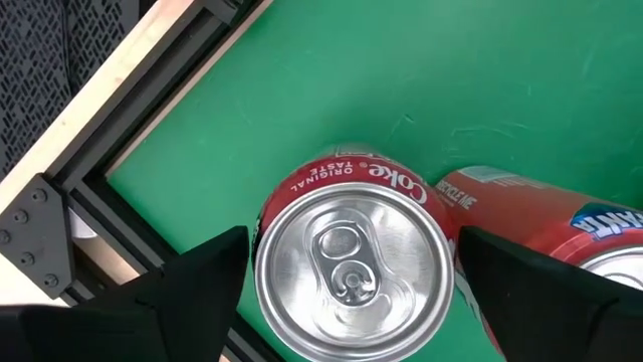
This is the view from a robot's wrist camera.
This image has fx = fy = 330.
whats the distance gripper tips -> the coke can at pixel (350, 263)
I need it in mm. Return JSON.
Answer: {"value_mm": 20}
